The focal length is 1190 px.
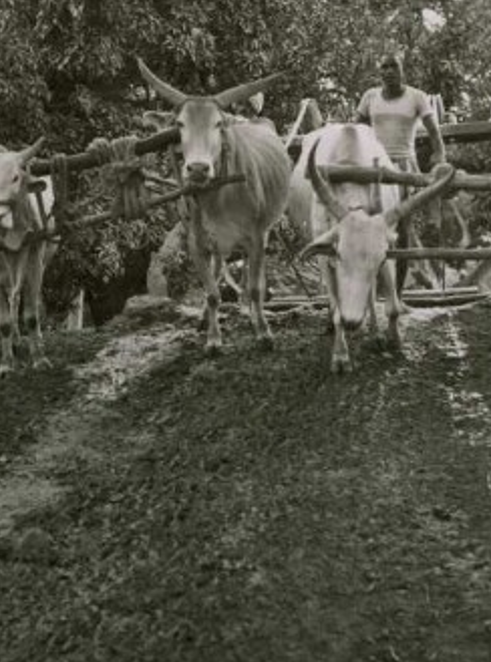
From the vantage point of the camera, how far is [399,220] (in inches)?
338

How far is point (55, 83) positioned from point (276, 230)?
3.16 meters

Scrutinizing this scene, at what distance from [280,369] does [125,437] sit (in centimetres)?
146

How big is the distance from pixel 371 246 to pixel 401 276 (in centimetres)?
209

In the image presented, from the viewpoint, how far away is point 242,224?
9.58m

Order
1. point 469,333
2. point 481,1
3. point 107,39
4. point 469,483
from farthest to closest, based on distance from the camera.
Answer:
point 481,1 → point 107,39 → point 469,333 → point 469,483

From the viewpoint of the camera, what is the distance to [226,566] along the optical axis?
5.68 meters

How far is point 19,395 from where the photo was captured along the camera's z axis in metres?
9.00

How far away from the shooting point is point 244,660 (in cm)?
480

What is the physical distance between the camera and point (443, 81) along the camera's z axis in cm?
1684

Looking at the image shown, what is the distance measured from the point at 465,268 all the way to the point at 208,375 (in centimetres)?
879

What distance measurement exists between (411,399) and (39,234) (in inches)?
130

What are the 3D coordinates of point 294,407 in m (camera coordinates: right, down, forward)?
(0.33, 0.50, 7.95)

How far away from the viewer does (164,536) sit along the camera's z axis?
19.9 feet

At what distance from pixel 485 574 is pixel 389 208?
3942 millimetres

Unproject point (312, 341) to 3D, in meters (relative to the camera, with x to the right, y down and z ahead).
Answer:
(0.55, 0.08, 9.77)

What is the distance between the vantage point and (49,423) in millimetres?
8302

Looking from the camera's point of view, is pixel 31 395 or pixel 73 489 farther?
pixel 31 395

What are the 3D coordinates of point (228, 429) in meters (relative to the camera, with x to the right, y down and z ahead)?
(-0.11, 0.63, 7.70)

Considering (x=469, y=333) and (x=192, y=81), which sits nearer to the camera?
(x=469, y=333)

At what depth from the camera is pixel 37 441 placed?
7977 millimetres

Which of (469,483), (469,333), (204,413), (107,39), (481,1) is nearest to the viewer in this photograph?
(469,483)

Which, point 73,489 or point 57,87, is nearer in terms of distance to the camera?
point 73,489
